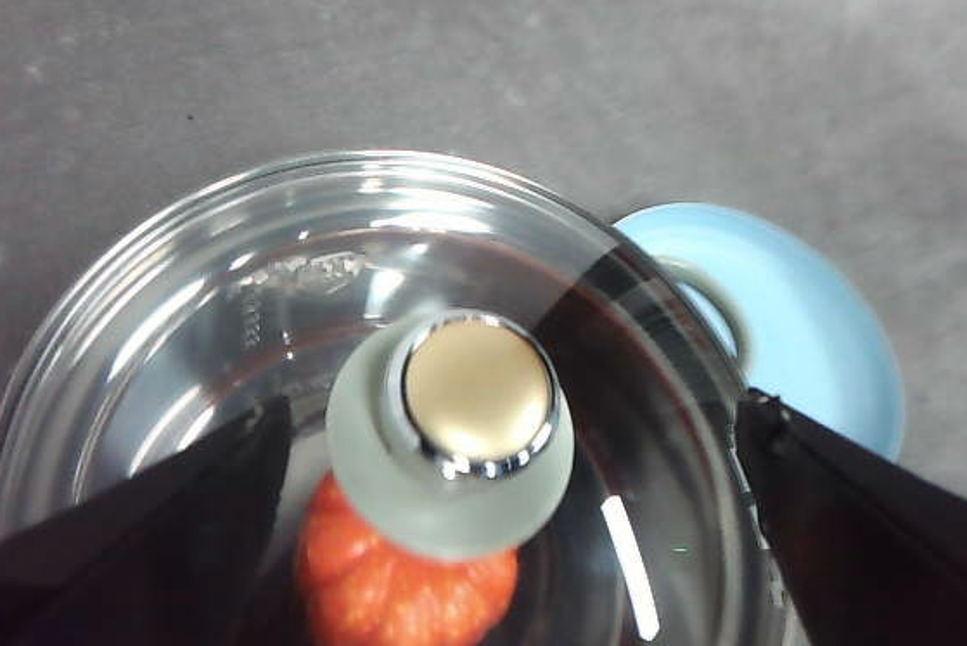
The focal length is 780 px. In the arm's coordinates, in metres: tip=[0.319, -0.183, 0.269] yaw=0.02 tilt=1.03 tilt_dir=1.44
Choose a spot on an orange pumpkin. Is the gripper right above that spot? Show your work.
Orange pumpkin: pixel (390, 612)
Where the gripper would land: (404, 634)
Offset right in the image ≈ -0.005 m
Offset up in the image ≈ 0.007 m
Image right, in the arm's axes = (cos(yaw), sin(yaw)) = (cos(0.02), sin(0.02)) = (1.000, 0.020)
Image up, in the arm's axes = (-sin(yaw), cos(yaw)) = (-0.020, 1.000)
Move = offset right × image right + offset up × image up = -0.005 × (1.000, 0.020) + 0.007 × (-0.020, 1.000) = (-0.005, 0.007) m
Goal = tip + move = (0.319, -0.183) + (-0.005, 0.007) = (0.314, -0.176) m
Length of the move = √((-0.005)² + 0.007²) = 0.009 m
Lined up (within 0.02 m)? 0.009 < 0.02, so yes
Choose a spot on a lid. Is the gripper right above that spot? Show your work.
Lid: pixel (540, 392)
Where the gripper would land: (404, 634)
Offset right in the image ≈ 0.021 m
Offset up in the image ≈ 0.040 m
Image right, in the arm's axes = (cos(yaw), sin(yaw)) = (cos(0.02), sin(0.02)) = (1.000, 0.020)
Image up, in the arm's axes = (-sin(yaw), cos(yaw)) = (-0.020, 1.000)
Move = offset right × image right + offset up × image up = 0.021 × (1.000, 0.020) + 0.040 × (-0.020, 1.000) = (0.020, 0.040) m
Goal = tip + move = (0.319, -0.183) + (0.020, 0.040) = (0.339, -0.143) m
Length of the move = √(0.020² + 0.040²) = 0.045 m
Lined up (within 0.02 m)? 0.045 ≥ 0.02, so no
